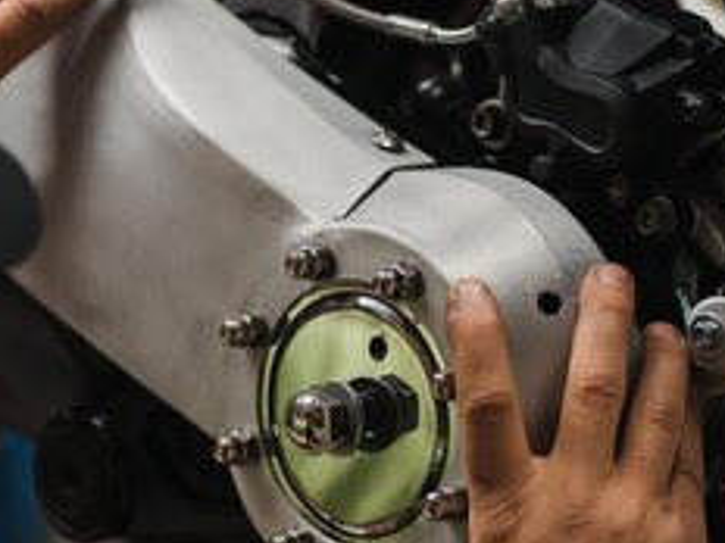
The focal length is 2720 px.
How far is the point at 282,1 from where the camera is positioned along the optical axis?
4.55 feet

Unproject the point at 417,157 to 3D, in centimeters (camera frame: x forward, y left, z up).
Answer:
(125, -3, 5)

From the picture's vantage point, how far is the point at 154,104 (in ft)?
4.19

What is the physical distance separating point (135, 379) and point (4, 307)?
16cm

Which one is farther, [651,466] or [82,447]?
[82,447]

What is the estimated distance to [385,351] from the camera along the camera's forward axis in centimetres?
117

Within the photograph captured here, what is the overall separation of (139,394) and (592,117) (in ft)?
1.03

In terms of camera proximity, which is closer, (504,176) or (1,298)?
(504,176)

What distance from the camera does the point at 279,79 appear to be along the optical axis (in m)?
1.28

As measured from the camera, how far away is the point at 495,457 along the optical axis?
3.62ft

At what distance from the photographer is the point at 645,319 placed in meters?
1.21

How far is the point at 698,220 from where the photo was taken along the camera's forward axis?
3.97ft

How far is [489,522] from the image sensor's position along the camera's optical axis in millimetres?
1102

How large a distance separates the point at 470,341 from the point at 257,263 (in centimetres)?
16

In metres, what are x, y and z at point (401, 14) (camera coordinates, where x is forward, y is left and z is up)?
(1.39, -0.02, 0.13)

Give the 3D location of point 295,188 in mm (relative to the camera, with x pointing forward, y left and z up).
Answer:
(1229, 30, 37)

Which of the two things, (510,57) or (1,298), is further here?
(1,298)

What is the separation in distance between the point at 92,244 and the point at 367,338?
189 mm

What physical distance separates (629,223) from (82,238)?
0.27 metres

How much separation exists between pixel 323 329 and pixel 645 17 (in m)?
0.20

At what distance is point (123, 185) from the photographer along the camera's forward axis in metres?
1.30
